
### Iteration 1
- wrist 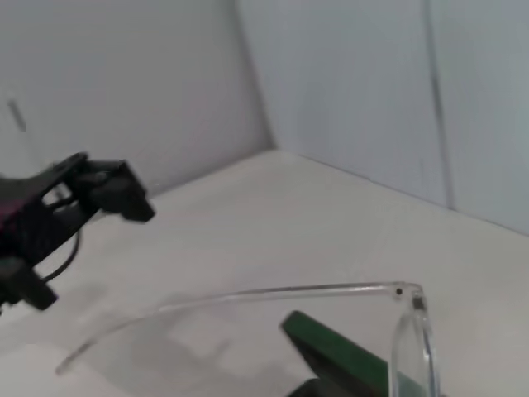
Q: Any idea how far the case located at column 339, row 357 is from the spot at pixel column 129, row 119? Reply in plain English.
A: They're about 561 mm apart.
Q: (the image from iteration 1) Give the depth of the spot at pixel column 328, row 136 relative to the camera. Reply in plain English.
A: The depth is 726 mm.

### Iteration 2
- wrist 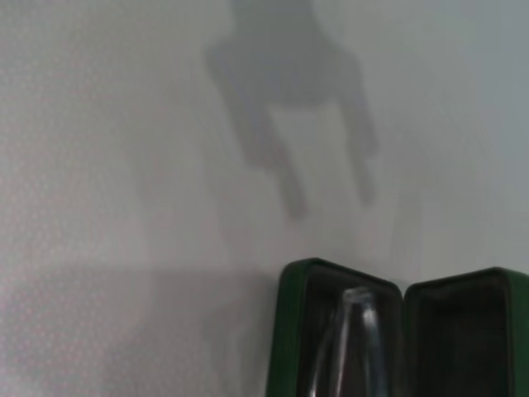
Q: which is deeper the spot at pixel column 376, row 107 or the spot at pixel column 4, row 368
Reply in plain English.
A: The farther one is the spot at pixel column 376, row 107.
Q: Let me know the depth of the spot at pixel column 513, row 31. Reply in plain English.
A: 434 mm from the camera.
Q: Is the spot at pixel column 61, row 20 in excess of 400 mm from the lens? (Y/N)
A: N
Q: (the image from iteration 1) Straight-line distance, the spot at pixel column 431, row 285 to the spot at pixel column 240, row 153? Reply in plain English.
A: 478 mm
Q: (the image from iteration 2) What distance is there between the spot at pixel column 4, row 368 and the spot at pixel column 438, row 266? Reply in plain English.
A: Best guess: 219 mm.
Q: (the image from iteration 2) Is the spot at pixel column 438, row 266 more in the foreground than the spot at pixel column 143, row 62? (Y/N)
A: N
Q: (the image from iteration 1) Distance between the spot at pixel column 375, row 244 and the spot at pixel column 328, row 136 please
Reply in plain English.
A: Close to 240 mm.
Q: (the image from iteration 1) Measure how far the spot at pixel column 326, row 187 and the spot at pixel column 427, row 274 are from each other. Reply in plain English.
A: My estimate is 245 mm.
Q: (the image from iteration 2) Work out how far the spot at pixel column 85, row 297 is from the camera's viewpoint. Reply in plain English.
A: About 164 mm from the camera.
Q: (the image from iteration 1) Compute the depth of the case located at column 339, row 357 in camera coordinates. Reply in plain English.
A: 297 mm or so.
